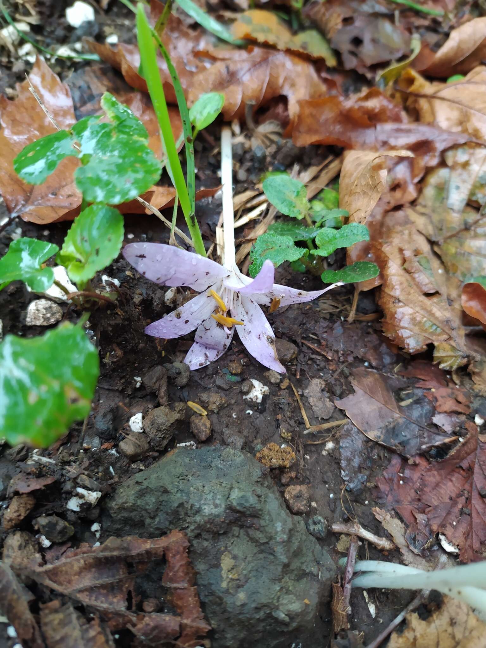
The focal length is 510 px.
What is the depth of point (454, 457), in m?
0.18
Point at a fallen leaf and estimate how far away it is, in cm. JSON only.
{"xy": [368, 126], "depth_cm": 23.3}
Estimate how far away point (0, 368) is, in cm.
12.4
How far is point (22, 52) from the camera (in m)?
0.24
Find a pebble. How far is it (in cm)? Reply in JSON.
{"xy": [54, 528], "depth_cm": 14.8}
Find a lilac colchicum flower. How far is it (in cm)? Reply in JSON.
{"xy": [216, 291], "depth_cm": 18.8}
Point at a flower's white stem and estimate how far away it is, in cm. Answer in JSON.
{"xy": [227, 198], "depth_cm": 20.9}
